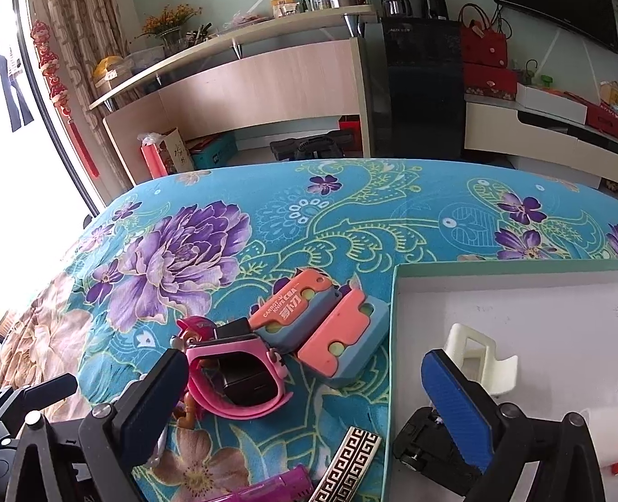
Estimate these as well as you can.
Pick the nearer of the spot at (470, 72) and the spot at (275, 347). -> The spot at (275, 347).
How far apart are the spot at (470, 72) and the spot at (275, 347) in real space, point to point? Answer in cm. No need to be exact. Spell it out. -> One hundred forty-four centimetres.
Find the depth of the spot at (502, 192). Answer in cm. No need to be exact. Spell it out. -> Twenty-eight centimetres.
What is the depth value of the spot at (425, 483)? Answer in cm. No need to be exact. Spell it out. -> Eleven centimetres.
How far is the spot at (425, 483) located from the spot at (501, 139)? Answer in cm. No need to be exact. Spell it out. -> One hundred thirty-six centimetres.
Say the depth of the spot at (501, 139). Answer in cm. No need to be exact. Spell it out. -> Ninety-eight centimetres.
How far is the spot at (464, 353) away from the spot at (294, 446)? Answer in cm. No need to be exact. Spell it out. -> Twelve centimetres.
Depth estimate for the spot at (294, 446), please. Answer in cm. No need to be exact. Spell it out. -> Fourteen centimetres.
